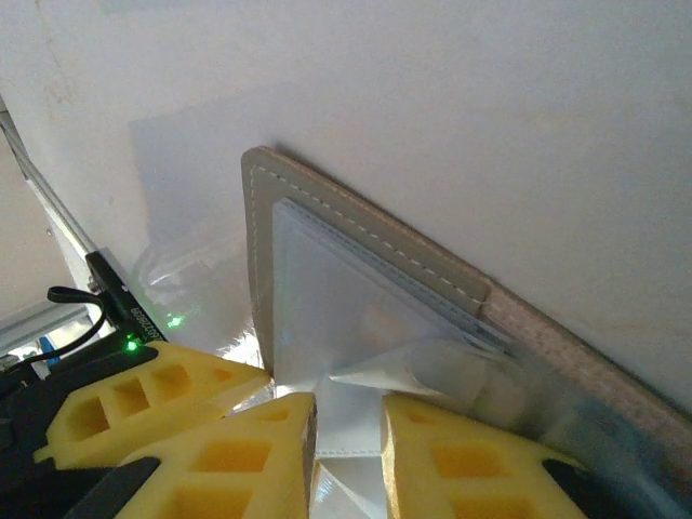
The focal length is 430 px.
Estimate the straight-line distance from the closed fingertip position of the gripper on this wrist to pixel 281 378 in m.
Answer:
0.052

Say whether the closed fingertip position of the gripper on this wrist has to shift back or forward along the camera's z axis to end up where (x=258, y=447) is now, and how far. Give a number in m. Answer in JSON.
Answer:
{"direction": "back", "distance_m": 0.024}

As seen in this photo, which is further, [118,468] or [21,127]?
[21,127]

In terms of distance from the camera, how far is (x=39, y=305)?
588 millimetres

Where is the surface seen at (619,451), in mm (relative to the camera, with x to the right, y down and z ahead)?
(40, 28, 61)

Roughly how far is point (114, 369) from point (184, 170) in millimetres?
66

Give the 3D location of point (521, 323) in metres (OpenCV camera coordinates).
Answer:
(0.027, 0.010, 0.064)

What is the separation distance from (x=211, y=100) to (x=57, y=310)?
2.023 ft

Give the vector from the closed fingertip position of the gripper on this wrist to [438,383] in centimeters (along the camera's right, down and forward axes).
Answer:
(1.7, -1.0, -1.3)

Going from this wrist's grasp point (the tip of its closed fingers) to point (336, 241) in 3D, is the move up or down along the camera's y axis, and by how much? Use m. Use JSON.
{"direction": "up", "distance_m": 0.037}

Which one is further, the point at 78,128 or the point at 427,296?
the point at 78,128

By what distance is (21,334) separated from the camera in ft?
1.825

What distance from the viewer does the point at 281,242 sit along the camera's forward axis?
0.103 meters

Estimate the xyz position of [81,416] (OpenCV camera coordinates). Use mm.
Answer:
(-76, 45, 122)

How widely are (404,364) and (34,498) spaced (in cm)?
10.7

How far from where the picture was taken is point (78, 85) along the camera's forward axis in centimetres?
18.3

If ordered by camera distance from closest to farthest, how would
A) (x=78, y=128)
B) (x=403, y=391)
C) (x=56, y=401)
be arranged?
(x=403, y=391) < (x=56, y=401) < (x=78, y=128)

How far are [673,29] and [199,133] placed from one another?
10.6cm

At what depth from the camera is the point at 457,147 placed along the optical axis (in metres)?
0.060

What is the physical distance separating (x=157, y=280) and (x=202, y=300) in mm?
66

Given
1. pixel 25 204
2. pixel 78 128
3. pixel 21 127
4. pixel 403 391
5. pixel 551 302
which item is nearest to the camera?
pixel 551 302

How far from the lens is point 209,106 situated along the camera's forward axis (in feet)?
0.348

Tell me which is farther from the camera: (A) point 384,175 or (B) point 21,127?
(B) point 21,127

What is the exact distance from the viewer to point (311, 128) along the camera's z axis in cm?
8.1

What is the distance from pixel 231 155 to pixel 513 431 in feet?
0.292

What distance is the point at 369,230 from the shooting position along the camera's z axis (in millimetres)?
79

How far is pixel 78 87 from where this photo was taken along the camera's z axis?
18.1cm
